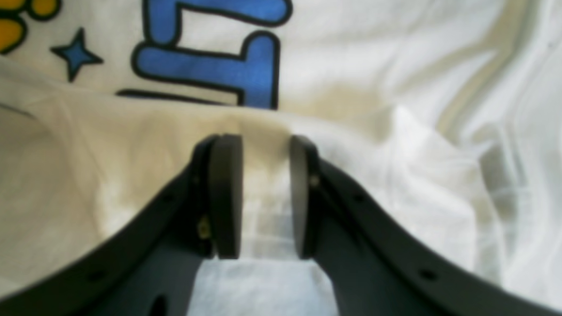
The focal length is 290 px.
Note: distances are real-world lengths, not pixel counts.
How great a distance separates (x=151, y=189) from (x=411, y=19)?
14.1cm

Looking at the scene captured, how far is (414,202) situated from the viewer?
116mm

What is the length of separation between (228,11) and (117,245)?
120mm

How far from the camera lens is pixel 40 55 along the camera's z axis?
0.140 m

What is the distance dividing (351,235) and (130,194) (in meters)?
0.090

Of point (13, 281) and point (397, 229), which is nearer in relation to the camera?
point (397, 229)

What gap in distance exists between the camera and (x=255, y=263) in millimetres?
129

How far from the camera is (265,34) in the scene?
0.464 ft

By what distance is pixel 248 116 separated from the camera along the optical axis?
119mm

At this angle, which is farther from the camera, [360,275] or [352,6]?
[352,6]

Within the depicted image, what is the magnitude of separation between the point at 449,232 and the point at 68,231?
0.515 feet

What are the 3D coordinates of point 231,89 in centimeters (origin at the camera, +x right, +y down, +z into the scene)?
(-2.4, -3.2, 13.9)

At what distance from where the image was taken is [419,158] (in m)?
0.129

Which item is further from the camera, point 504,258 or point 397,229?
point 504,258

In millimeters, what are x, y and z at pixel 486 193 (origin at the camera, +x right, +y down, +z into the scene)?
(91, 16, 134)

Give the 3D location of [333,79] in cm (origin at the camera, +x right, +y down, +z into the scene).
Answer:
(2.4, -3.6, 14.1)

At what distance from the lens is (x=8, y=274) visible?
0.128m

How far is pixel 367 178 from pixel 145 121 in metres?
0.091

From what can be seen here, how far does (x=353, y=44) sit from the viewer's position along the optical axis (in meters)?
0.142

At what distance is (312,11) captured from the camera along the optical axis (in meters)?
0.143

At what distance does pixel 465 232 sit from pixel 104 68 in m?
0.176
